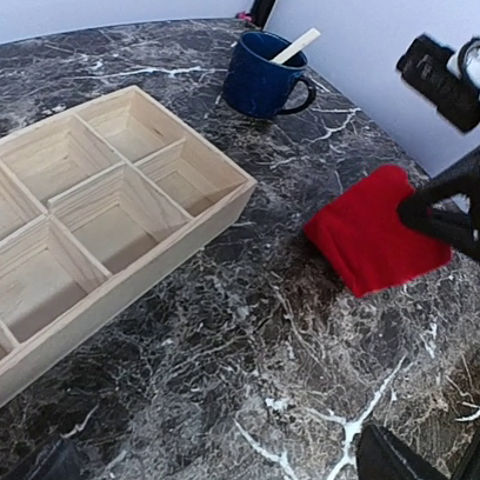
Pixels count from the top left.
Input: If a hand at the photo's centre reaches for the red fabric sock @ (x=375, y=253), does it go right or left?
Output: right
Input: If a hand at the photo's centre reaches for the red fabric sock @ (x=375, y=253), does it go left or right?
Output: right
